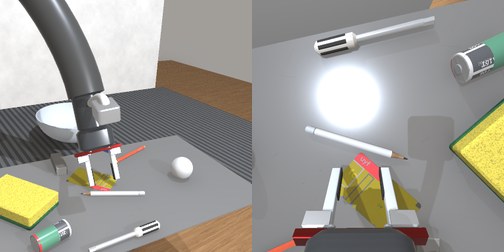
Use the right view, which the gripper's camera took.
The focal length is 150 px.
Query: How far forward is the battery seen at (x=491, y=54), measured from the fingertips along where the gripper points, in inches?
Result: around 0.6 in
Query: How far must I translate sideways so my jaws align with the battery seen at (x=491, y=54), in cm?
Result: right: 10.1 cm
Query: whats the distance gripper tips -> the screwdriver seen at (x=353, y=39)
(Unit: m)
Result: around 0.128 m
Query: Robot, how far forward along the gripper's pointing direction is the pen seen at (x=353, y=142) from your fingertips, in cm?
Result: around 1.6 cm
